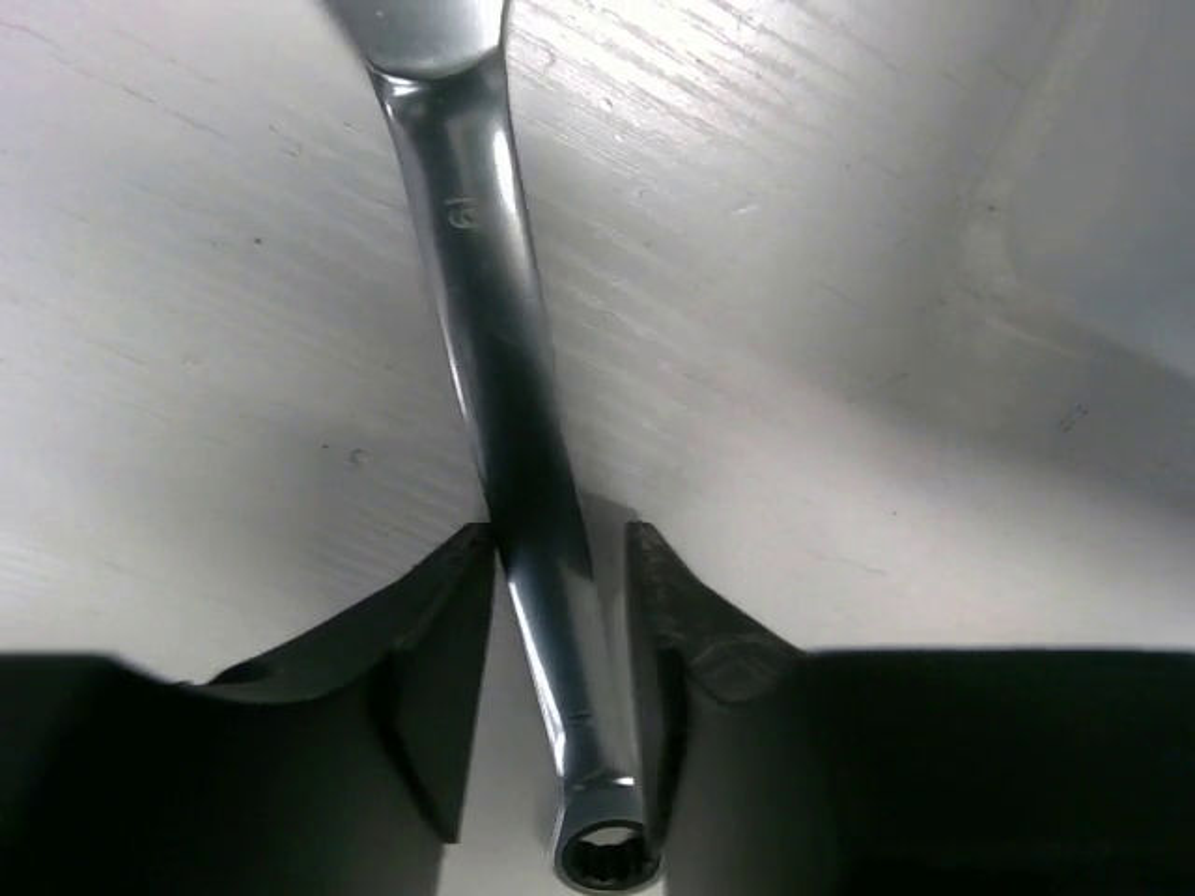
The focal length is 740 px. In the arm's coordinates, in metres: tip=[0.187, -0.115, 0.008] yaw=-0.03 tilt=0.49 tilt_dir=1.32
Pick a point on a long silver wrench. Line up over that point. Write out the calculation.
Long silver wrench: at (434, 55)
Spot straight below the gripper: (557, 537)
Gap right in the image ≈ -0.018 m
Gap up in the image ≈ 0.087 m
Image right, in the arm's axes = (cos(yaw), sin(yaw)) = (cos(-0.03), sin(-0.03)) = (1.000, -0.030)
Image up, in the arm's axes = (-sin(yaw), cos(yaw)) = (0.030, 1.000)
Move = gap right × image right + gap up × image up = -0.018 × (1.000, -0.030) + 0.087 × (0.030, 1.000) = (-0.015, 0.088) m
Target = tip + move = (0.187, -0.115) + (-0.015, 0.088) = (0.172, -0.027) m
Length of the move = √((-0.015)² + 0.088²) = 0.089 m
Lined up before moving (within 0.02 m)? 0.089 ≥ 0.02, so no
